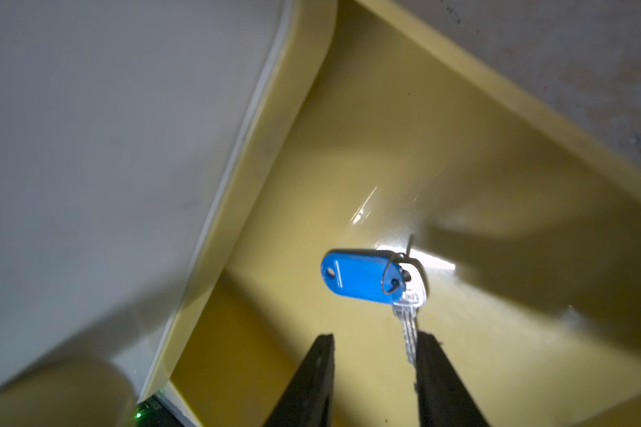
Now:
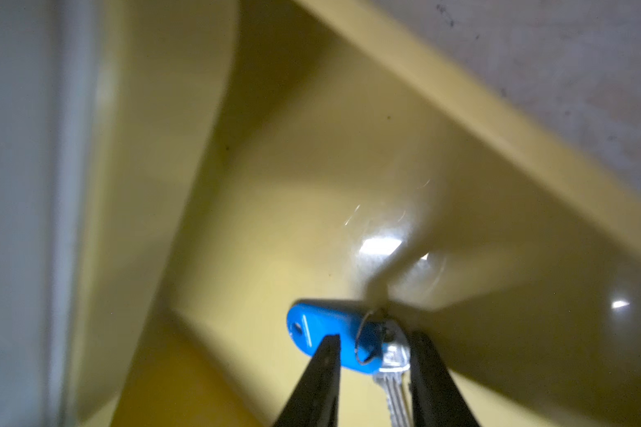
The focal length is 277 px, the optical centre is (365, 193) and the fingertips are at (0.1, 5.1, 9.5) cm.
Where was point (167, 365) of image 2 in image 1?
[219, 310]
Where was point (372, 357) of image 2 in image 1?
[394, 289]
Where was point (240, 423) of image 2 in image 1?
[275, 358]
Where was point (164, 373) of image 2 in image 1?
[217, 316]
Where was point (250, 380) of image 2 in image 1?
[284, 323]
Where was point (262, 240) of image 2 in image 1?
[303, 200]
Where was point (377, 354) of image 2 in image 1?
[398, 288]
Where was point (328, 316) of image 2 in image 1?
[357, 261]
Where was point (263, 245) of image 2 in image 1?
[304, 205]
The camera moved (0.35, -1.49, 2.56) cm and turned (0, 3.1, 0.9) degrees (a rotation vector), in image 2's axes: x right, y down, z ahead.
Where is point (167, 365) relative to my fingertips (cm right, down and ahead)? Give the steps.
Same point in image 1: (219, 310)
Lens distortion: small
Without the rotation = (219, 310) rotated by (0, -3.1, -0.9) degrees = (201, 316)
Shift in y = 316 - 365 = -49 px
Pixels from centre = 316 - 193 = 123 px
Depth = (focal length · move down - pixels from centre · move ahead) / shift = (277 · (-1.49) - 123 · 2.56) / (-49) = (-412.73 - 314.88) / (-49) = -727.61 / (-49) = 14.8 cm
Right of the camera ≈ -10.6 cm
Down from the camera ≈ 8.6 cm
Offset = (right, down, depth) - fingertips = (-10.6, 8.6, 14.8) - (0.1, 5.1, 9.5) = (-10.7, 3.5, 5.3) cm
Would the fingertips close on that exact spot? no
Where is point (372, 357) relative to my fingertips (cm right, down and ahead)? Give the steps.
Same point in image 1: (394, 289)
Lens distortion: small
Without the rotation = (394, 289) rotated by (0, -3.1, -0.9) degrees = (380, 288)
Shift in y = 288 - 357 = -69 px
Pixels from centre = 288 - 193 = 95 px
Depth = (focal length · move down - pixels from centre · move ahead) / shift = (277 · (-1.49) - 95 · 2.56) / (-69) = (-412.73 - 243.2) / (-69) = -655.93 / (-69) = 9.5 cm
Right of the camera ≈ 0.2 cm
Down from the camera ≈ 5.3 cm
Offset = (right, down, depth) - fingertips = (0.2, 5.3, 9.5) - (0.1, 5.1, 9.5) = (0.1, 0.2, 0.0) cm
Would the fingertips close on that exact spot? yes
